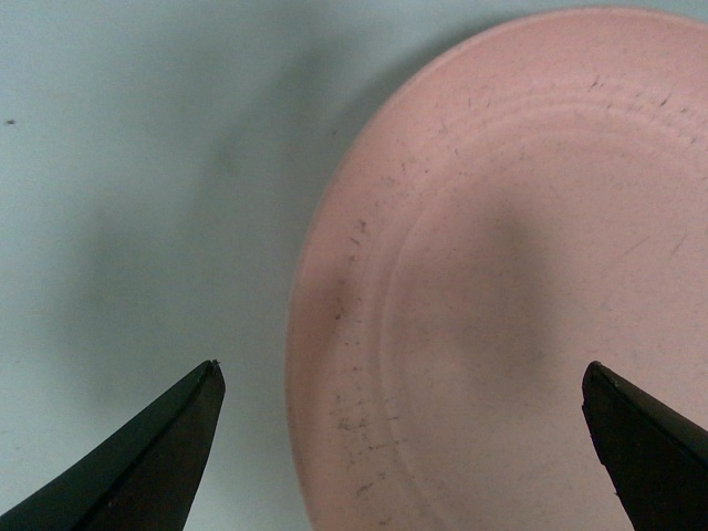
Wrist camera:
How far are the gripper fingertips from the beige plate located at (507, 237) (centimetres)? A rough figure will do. 7
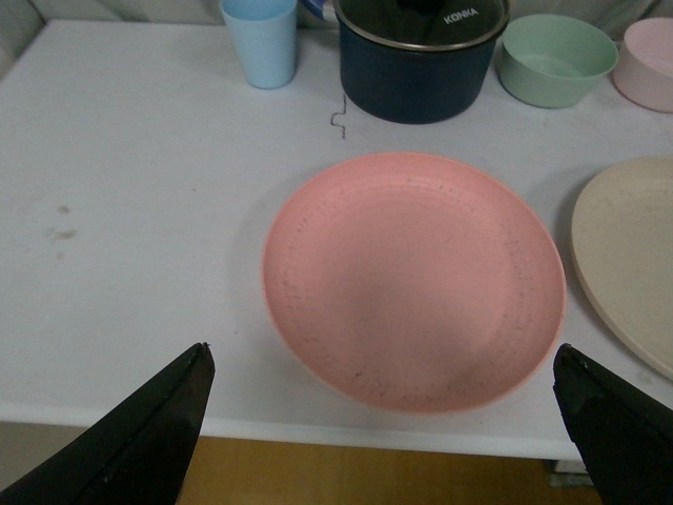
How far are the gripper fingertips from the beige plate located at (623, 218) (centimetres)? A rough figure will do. 36
